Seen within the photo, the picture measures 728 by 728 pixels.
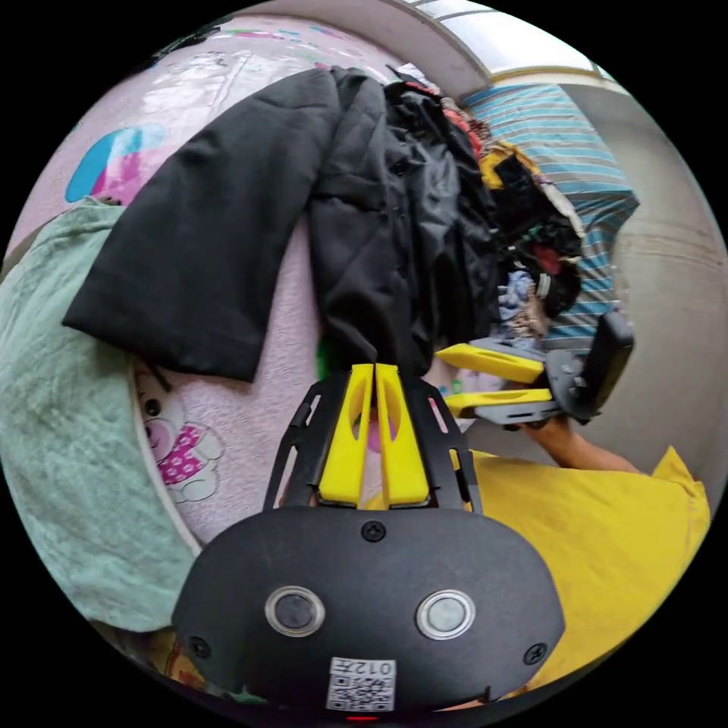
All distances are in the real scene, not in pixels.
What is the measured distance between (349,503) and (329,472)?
1.3cm

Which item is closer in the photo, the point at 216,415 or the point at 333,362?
the point at 216,415

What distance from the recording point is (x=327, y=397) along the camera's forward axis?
0.097m

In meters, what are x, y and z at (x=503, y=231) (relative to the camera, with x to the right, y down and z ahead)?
(0.571, -0.573, 0.665)

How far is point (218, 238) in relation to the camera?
5.53 inches

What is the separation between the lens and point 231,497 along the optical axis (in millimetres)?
177

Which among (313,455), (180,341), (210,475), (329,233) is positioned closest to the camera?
(313,455)

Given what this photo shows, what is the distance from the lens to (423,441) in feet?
0.254

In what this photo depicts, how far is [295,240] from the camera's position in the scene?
197 mm

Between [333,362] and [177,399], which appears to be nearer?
[177,399]

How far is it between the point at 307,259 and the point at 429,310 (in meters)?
0.231

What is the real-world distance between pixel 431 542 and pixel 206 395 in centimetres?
20.6

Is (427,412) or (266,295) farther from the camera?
(266,295)

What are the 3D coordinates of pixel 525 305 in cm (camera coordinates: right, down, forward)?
(61.1, -24.8, 66.2)

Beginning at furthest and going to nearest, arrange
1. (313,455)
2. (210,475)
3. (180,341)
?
(210,475) → (180,341) → (313,455)

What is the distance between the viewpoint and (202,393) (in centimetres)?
16.2

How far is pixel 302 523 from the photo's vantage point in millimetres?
47

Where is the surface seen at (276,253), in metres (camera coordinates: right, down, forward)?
(-0.087, -0.112, 0.178)

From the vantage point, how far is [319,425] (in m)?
0.083

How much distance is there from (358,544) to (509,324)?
0.876 meters

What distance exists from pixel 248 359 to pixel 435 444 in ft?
0.569

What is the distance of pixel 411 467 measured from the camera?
6.9cm

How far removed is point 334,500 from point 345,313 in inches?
7.95
